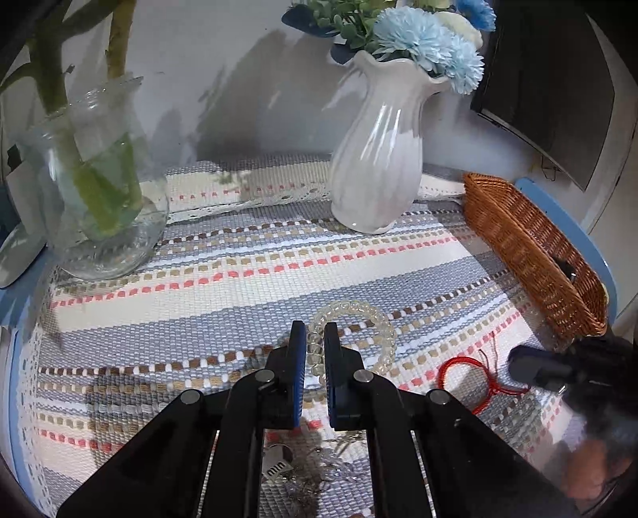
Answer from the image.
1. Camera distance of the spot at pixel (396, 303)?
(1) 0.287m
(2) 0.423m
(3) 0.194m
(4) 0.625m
3
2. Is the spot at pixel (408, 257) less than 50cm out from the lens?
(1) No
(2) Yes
2
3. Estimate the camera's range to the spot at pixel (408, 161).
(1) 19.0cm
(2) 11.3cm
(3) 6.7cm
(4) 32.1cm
1
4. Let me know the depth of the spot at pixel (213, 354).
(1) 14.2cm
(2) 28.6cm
1
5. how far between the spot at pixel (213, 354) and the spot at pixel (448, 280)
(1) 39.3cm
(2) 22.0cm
2
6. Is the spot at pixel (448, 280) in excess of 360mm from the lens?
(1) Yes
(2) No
2
